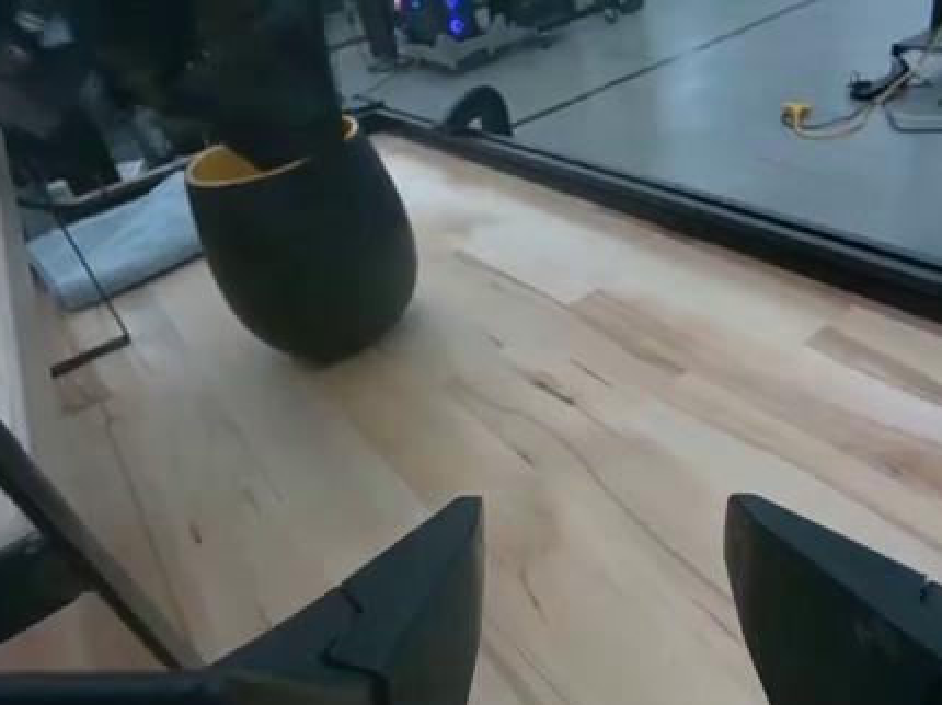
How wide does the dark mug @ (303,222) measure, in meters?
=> 0.100 meters
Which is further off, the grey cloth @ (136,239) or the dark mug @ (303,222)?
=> the grey cloth
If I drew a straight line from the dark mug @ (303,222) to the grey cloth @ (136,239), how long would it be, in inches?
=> 11.9 inches
